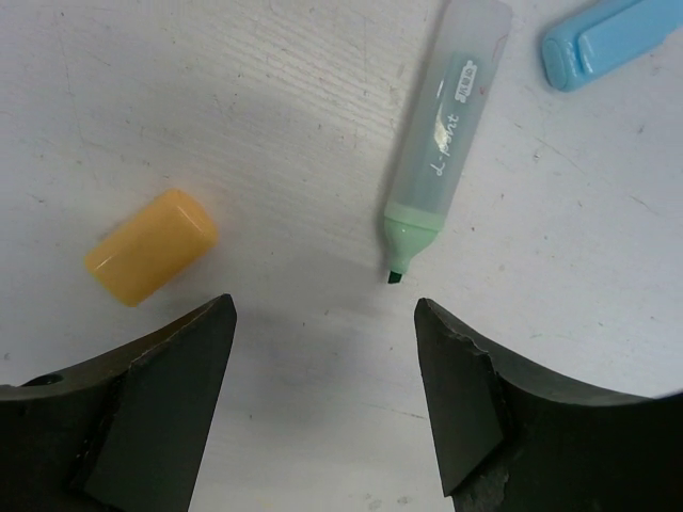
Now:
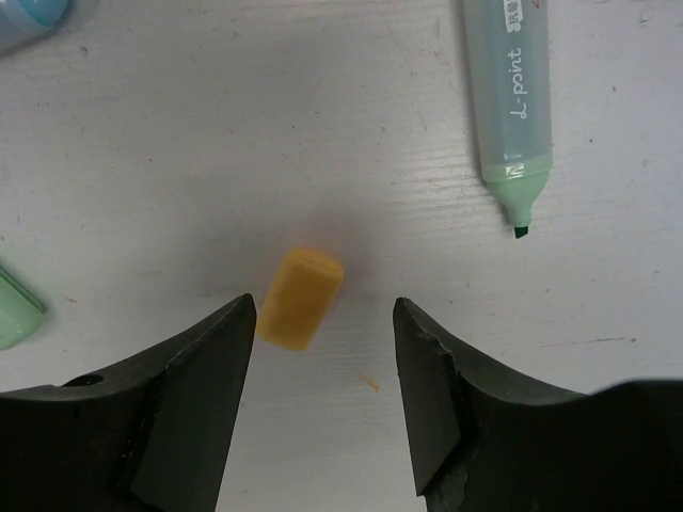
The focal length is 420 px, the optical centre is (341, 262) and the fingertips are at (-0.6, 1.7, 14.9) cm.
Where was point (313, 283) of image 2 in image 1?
[183, 236]
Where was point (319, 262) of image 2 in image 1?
[198, 218]
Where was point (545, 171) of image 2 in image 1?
[435, 230]
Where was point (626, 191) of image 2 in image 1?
[481, 285]
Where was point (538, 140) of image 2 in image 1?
[441, 200]
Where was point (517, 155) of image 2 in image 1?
[420, 203]
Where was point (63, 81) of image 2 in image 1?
out of view
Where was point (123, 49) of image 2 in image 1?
out of view
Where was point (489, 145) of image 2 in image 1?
[402, 183]
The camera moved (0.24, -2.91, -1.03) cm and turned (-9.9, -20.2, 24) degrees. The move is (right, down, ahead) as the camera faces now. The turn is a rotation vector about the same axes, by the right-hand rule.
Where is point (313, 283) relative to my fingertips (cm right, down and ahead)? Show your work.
In image 1: (183, 236)
Lens distortion: small
Corrected for the turn = (183, 236) rotated by (9.9, 20.2, -24) degrees = (321, 201)
Shift in y = 201 - 283 = -82 px
Pixels from centre = 201 - 262 = -61 px
Depth = (focal length * move down - pixels from centre * move ahead) / shift = (420 * (-2.91) - (-61) * (-1.03)) / (-82) = (-1222.2 - 62.83) / (-82) = -1285.03 / (-82) = 15.7 cm
Right of the camera = (x - centre x) * depth / focal length = (313 - 341) * 15.7 / 420 = -1.0 cm
Down from the camera = (y - centre y) * depth / focal length = (283 - 262) * 15.7 / 420 = 0.8 cm
Offset = (right, down, depth) - fingertips = (-1.0, 0.8, 15.7) - (-0.6, 1.7, 14.9) = (-0.4, -0.9, 0.8) cm
Between the fingers? maybe
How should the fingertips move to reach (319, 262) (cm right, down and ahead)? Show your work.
In image 1: (198, 218)
Lens distortion: small
Corrected for the turn = (198, 218) rotated by (9.9, 20.2, -24) degrees = (326, 179)
Shift in y = 179 - 262 = -83 px
Pixels from centre = 179 - 262 = -83 px
Depth = (focal length * move down - pixels from centre * move ahead) / shift = (420 * (-2.91) - (-83) * (-1.03)) / (-83) = (-1222.2 - 85.49) / (-83) = -1307.69 / (-83) = 15.8 cm
Right of the camera = (x - centre x) * depth / focal length = (319 - 341) * 15.8 / 420 = -0.8 cm
Down from the camera = (y - centre y) * depth / focal length = (262 - 262) * 15.8 / 420 = 0.0 cm
Offset = (right, down, depth) - fingertips = (-0.8, 0.0, 15.8) - (-0.6, 1.7, 14.9) = (-0.2, -1.7, 0.9) cm
Between the fingers? no
